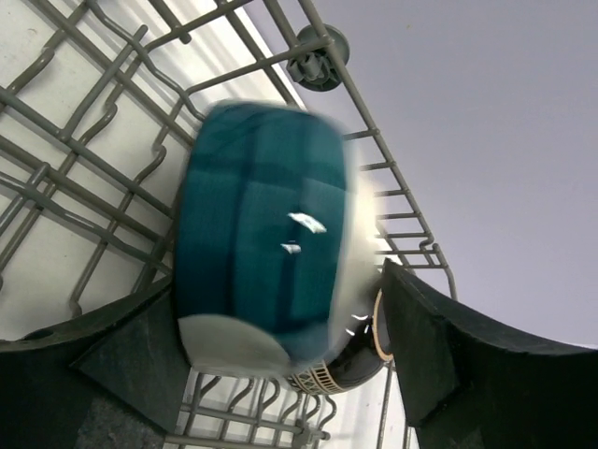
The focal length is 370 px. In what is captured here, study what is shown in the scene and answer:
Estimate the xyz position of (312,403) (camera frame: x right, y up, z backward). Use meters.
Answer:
(0.005, -0.146, -0.294)

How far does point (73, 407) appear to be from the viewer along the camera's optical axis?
0.218ft

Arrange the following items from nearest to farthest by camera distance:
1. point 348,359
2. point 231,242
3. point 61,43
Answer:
point 231,242, point 61,43, point 348,359

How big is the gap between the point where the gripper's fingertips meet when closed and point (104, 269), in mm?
85

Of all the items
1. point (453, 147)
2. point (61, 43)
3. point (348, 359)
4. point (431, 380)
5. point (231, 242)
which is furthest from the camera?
point (453, 147)

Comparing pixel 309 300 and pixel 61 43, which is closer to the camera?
pixel 309 300

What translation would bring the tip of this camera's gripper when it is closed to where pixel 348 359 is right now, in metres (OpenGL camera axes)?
(0.032, -0.070, -0.087)

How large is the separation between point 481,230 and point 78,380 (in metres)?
0.42

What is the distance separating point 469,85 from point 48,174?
0.26 m

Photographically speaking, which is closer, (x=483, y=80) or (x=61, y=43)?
(x=61, y=43)

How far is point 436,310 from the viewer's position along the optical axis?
9.2cm

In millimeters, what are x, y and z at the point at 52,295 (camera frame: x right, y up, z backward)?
(-100, -29, -143)

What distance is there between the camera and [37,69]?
14.1 cm

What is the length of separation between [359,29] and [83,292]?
226 mm

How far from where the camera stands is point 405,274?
4.88 inches

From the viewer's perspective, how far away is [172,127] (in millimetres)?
193

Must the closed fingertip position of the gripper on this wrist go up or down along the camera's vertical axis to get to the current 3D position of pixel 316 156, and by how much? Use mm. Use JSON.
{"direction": "up", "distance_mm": 39}

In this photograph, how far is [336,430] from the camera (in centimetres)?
33.0

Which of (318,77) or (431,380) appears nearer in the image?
(431,380)

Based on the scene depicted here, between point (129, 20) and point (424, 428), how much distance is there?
206mm

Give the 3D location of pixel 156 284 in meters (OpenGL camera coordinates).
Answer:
(-0.046, -0.019, -0.114)

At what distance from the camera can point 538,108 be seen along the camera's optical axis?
26.3 cm

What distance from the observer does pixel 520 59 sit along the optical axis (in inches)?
9.27

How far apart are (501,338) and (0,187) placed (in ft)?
0.54

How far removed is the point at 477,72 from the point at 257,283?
0.751ft

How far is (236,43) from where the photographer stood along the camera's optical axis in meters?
0.24

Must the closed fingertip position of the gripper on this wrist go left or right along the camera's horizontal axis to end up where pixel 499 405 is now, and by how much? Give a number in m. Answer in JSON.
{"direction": "right", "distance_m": 0.037}
